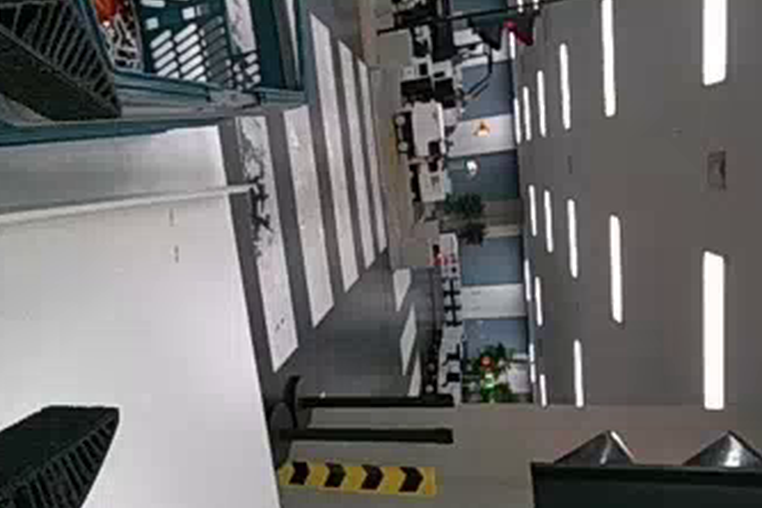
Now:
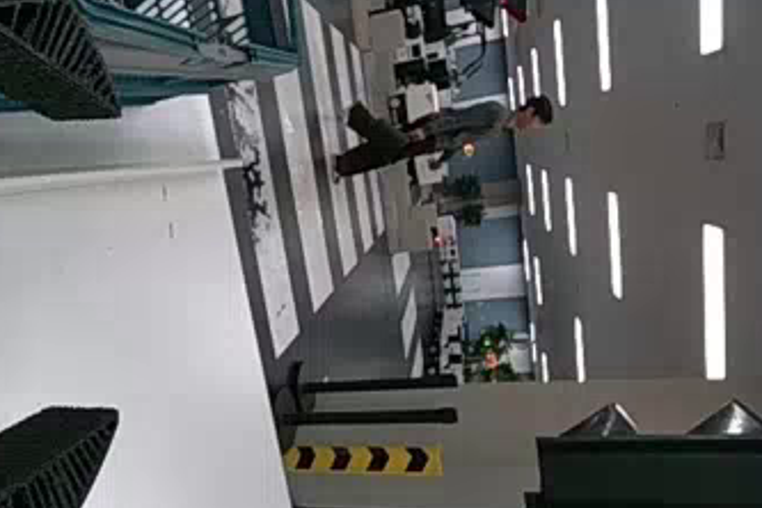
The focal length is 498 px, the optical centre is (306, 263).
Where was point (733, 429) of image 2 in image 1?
[730, 461]
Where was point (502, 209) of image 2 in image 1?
[503, 228]
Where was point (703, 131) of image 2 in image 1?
[704, 160]
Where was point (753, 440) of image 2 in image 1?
[752, 474]
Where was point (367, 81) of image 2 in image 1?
[373, 97]
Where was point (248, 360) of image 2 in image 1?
[246, 381]
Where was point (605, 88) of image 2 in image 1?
[609, 113]
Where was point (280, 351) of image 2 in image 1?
[278, 365]
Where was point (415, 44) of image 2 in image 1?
[422, 63]
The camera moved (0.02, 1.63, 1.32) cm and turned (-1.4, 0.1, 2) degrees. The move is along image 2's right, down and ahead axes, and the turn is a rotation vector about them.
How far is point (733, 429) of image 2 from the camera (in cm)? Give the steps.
Same point in image 1: (730, 461)
Lens distortion: small
Corrected for the turn = (730, 461) rotated by (1.4, -0.1, -2) degrees = (731, 432)
Disparity in y = 432 - 429 = 3 px, too small to triangulate
Depth ≈ 149.9 cm
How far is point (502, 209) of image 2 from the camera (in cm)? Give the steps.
Same point in image 1: (503, 228)
Lens distortion: small
Corrected for the turn = (503, 228) rotated by (1.4, -0.1, -2) degrees = (501, 209)
Disparity in x = 501 - 502 = -1 px, too small to triangulate
Depth ≈ 1136.4 cm
